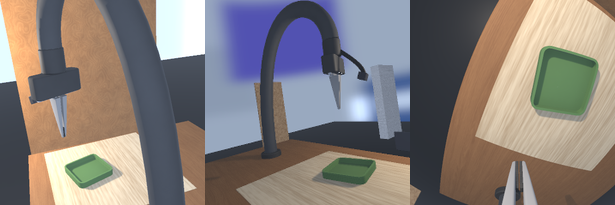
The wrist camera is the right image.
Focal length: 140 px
range to the tray at (563, 81) - 256 mm
measured distance the tray at (563, 81) to the point at (444, 68) - 922 mm
the point at (579, 71) depth estimate - 246 mm
depth margin the point at (449, 192) over the point at (532, 46) - 201 mm
sensor-to-point at (444, 68) distance - 908 mm
spatial distance the point at (579, 71) to the point at (429, 127) - 1310 mm
depth of the point at (438, 197) - 1672 mm
